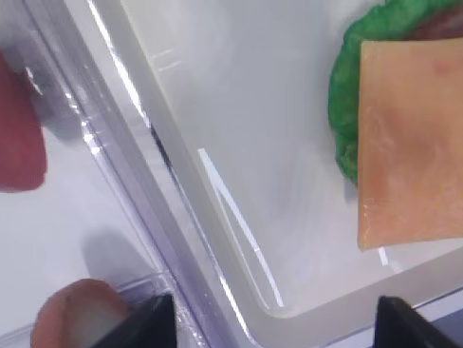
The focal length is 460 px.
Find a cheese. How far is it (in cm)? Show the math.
Location: (453, 109)
Endpoints: (455, 39), (455, 237)
Apparent span = 237 − 39 = 198 px
Actual span ≈ 8.6 cm
Depth = focal length × actual span / apparent span = 460 × 8.6 / 198 = 20.0 cm
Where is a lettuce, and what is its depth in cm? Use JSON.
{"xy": [389, 21], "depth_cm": 20.8}
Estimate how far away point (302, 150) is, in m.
0.247
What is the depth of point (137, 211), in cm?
24.3
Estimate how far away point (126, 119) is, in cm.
22.3
